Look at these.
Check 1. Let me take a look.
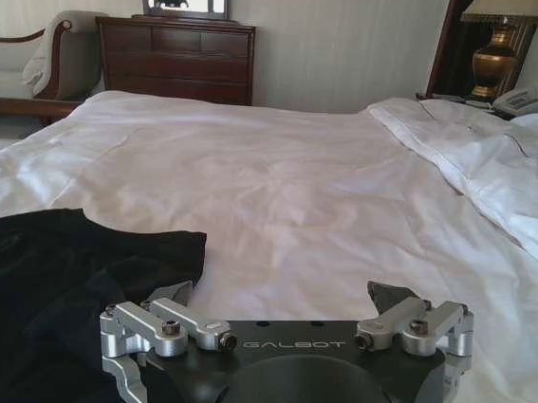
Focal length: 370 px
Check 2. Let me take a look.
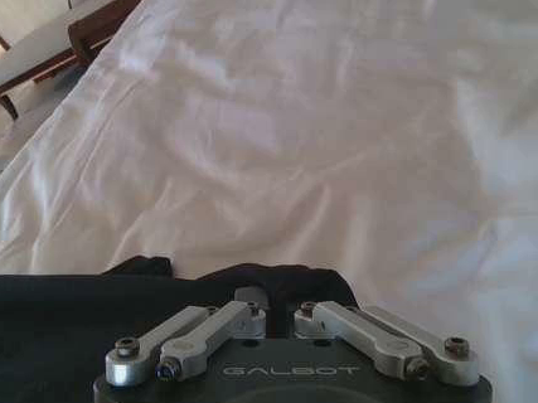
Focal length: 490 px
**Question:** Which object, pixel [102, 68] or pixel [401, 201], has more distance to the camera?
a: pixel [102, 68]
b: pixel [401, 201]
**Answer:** a

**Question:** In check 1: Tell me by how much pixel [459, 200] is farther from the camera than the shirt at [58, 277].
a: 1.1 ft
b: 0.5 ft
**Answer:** a

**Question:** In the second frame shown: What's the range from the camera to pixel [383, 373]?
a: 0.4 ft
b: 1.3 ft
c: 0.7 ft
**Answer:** a

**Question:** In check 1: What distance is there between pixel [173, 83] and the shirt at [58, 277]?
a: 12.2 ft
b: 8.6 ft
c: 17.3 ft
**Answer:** b

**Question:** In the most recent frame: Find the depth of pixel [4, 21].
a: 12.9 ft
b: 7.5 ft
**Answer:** a

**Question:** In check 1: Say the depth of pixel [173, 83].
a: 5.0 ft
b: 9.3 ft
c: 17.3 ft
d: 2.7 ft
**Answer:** b

